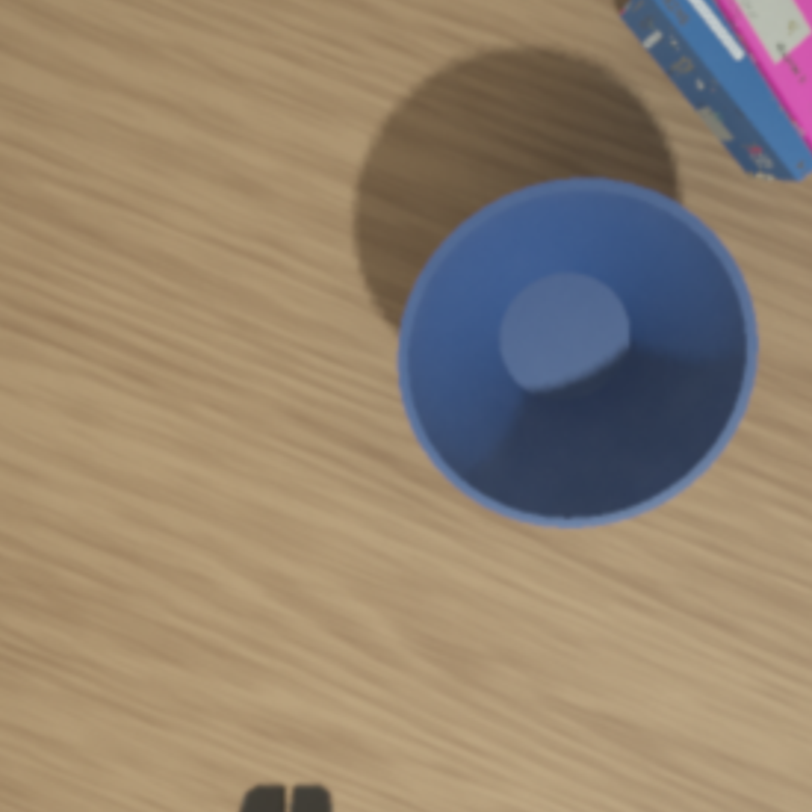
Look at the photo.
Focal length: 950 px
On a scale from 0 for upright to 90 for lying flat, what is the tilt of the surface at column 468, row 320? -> approximately 36°
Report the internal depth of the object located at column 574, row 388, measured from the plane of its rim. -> approximately 4.4 centimetres
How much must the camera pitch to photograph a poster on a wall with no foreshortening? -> approximately 75°
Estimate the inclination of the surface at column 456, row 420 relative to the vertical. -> approximately 31°
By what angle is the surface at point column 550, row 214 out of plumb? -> approximately 28°
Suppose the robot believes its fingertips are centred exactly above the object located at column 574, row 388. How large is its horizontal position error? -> approximately 4.4 centimetres
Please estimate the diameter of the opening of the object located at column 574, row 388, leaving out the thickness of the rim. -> approximately 9.7 centimetres
